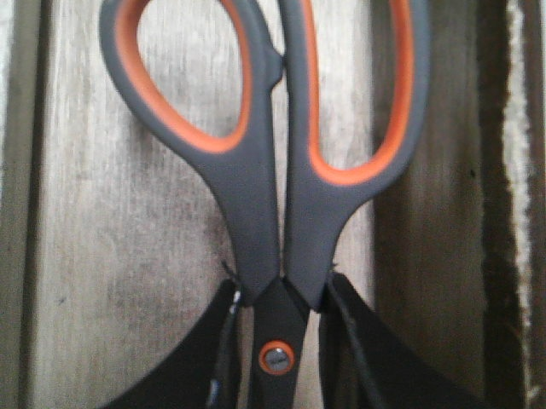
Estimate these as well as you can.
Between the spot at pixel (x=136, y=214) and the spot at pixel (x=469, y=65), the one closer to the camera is the spot at pixel (x=469, y=65).
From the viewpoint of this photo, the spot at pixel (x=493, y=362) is 11 centimetres away.
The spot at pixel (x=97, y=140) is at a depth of 15 centimetres.
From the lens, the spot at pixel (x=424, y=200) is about 15 centimetres away.
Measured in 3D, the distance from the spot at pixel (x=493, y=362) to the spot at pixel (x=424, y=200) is 6 centimetres.
